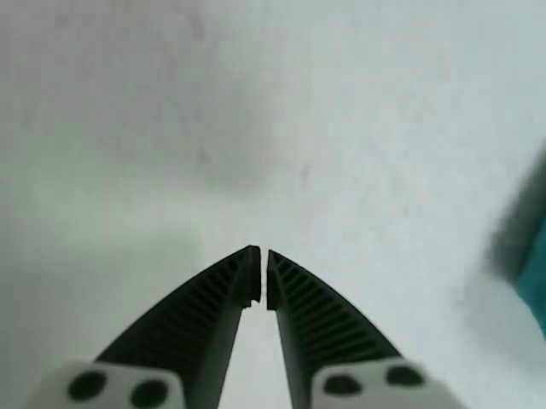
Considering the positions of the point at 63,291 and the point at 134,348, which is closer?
the point at 134,348

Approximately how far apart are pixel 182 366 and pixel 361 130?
10.5 centimetres

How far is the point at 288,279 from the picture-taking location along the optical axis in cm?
11.3

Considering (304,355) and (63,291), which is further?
(63,291)

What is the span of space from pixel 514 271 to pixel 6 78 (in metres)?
0.210

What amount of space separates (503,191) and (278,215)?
91 mm

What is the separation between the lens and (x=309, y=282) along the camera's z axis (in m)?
0.110

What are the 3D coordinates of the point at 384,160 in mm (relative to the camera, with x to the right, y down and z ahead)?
(40, -17, 150)

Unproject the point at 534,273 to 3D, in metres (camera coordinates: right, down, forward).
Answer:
(0.095, 0.026, 0.144)

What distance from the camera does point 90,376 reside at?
0.240 feet

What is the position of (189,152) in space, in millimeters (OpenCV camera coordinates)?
(-35, -20, 146)

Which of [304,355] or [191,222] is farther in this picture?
[191,222]

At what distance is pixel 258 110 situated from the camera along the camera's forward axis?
14.4 centimetres

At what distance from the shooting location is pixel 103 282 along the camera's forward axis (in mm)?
153

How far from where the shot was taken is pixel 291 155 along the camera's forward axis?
148mm

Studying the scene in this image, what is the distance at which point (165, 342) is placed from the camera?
0.285ft

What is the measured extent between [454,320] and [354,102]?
101 mm

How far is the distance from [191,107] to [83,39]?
0.143 feet

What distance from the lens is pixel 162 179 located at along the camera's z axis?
14.7 cm

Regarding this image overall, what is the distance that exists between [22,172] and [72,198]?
0.020m

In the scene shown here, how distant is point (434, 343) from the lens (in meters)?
0.165
